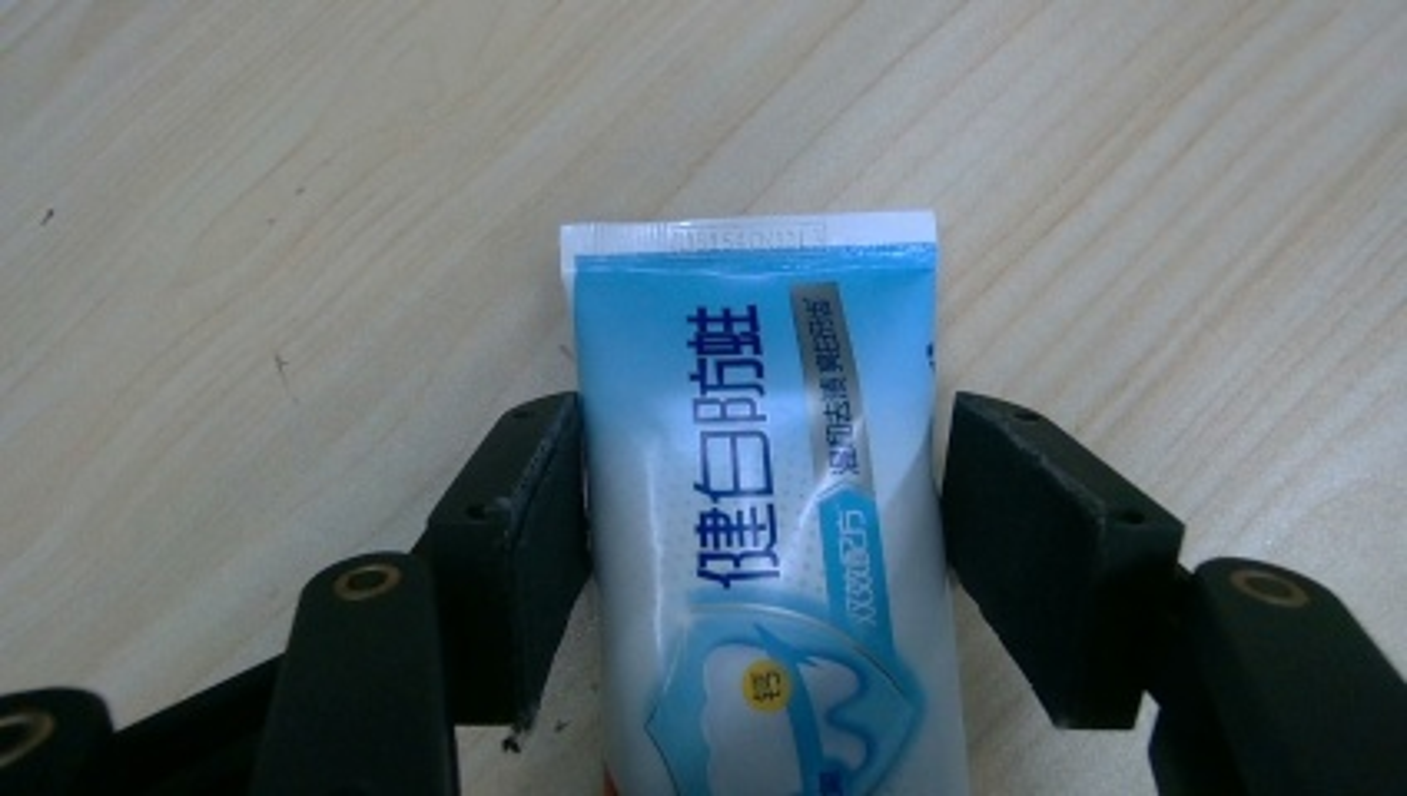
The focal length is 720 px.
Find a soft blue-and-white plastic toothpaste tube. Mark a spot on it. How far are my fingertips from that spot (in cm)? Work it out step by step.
Where the fingertips would meet: at (765, 446), depth ≈ 11.4 cm
Soft blue-and-white plastic toothpaste tube: at (778, 655), depth ≈ 8.4 cm
Forward = object depth − fingertip depth = 8.4 − 11.4 = -3.0 cm
Right of the fingertips ≈ -0.1 cm
Down from the fingertips ≈ 2.3 cm
Distance = √(forward² + right² + down²) = √((-3.0)² + (-0.1)² + 2.3²) = 3.8 cm
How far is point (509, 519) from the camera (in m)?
0.068
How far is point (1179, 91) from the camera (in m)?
0.122
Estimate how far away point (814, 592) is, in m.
0.087
